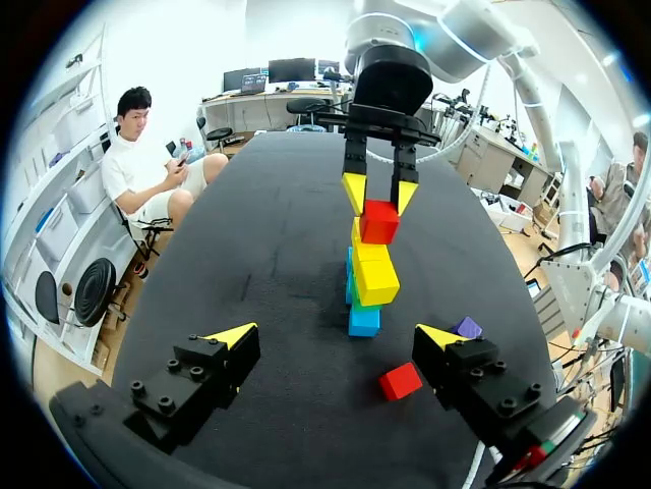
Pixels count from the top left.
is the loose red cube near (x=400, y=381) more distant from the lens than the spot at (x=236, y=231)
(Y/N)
N.
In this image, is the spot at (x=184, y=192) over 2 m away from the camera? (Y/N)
N.
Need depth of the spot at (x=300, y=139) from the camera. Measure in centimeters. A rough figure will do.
63 cm.
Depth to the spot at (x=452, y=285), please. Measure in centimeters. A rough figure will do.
29 cm.
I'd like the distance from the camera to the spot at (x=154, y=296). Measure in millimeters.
229 mm.
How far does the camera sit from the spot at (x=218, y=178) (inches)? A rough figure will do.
17 in.
